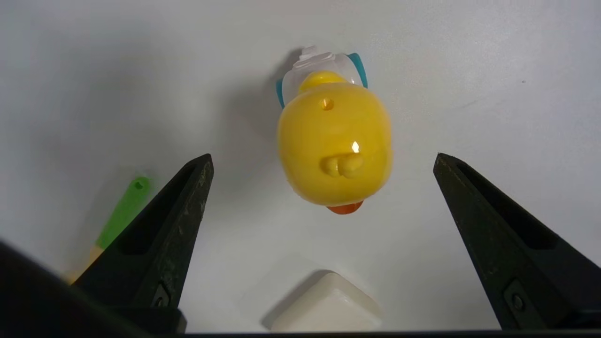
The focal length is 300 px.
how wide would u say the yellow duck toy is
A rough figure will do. 47 mm
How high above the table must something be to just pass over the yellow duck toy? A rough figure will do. 124 mm
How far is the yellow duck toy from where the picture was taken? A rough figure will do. 103 mm
